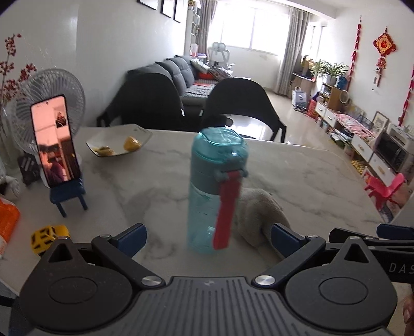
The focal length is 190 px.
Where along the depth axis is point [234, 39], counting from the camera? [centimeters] 365.7
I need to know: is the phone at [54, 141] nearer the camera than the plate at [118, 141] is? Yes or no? yes
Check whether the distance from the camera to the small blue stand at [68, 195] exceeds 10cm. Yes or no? yes
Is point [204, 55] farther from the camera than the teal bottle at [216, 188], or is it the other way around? point [204, 55]
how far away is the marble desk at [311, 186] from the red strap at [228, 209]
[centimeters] 32.8
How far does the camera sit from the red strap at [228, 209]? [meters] 0.217
